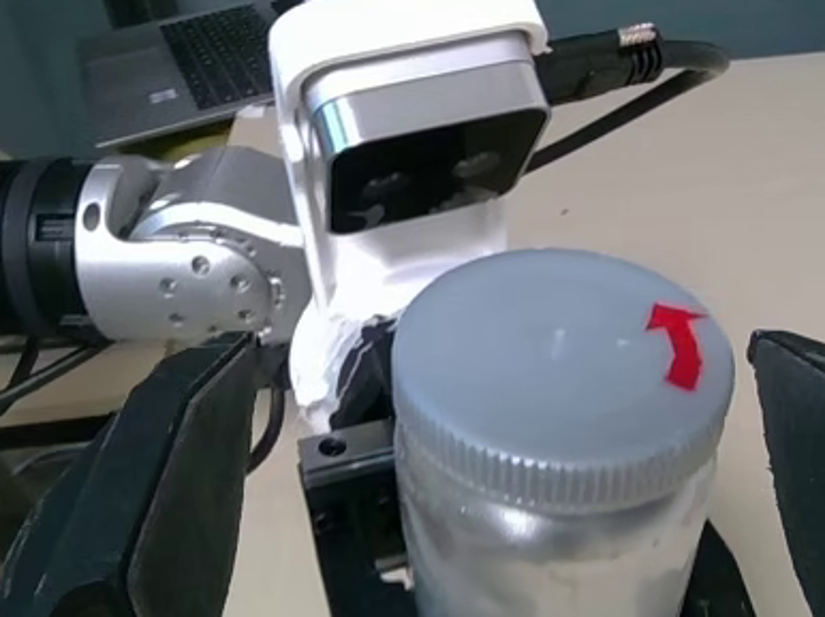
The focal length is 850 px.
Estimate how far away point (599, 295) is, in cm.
11.7
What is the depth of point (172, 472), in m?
0.09
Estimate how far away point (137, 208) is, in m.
0.22
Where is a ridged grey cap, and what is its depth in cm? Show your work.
Position in the image: (563, 378)
Edge pixels: (394, 381), (732, 381)
Span in pixels = 732 − 394 = 338 px
Physical span ≈ 4.1 cm
Depth = focal length × physical span / span in pixels = 850 × 4.1 / 338 = 10.3 cm
